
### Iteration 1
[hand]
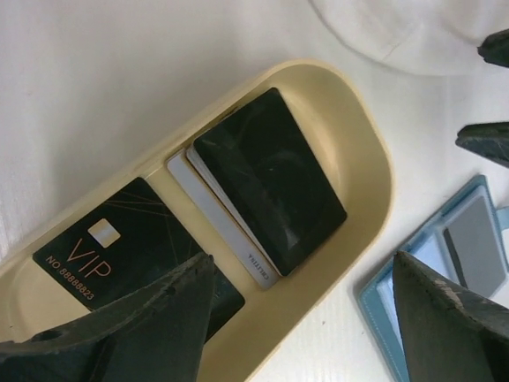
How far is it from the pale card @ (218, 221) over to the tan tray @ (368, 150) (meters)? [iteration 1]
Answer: about 0.088 meters

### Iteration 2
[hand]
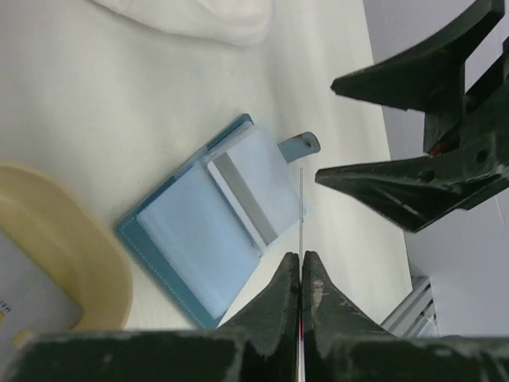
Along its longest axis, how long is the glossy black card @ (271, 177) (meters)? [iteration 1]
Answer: about 0.085 meters
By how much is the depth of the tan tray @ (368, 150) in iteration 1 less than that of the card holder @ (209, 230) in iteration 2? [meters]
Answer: 0.070 meters
